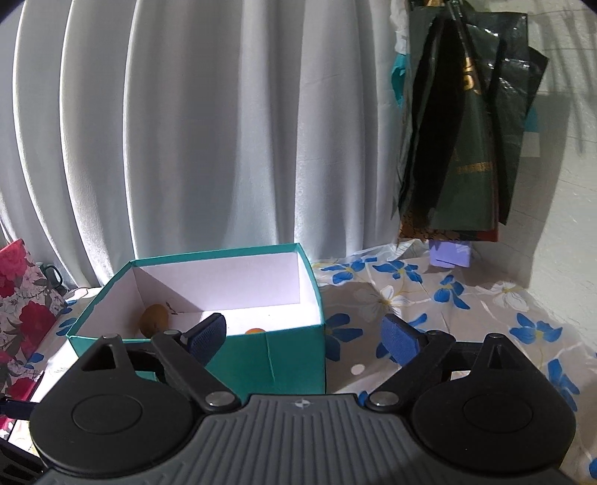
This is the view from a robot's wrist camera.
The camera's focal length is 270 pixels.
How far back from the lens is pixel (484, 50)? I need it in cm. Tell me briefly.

From the viewpoint of this photo, pixel (484, 50) is 23.2 cm away.

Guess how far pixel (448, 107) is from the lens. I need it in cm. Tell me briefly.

Pixel (448, 107) lies at roughly 29.0 cm from the camera.

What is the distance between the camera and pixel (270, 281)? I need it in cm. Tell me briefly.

Pixel (270, 281) sits 43.7 cm from the camera.

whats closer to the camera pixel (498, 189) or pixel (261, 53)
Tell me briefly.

Comparing pixel (498, 189) with pixel (261, 53), the nearer to the camera is pixel (498, 189).

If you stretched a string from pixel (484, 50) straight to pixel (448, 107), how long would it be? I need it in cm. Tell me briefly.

The actual distance between pixel (484, 50) and pixel (448, 107) is close to 10.6 cm.

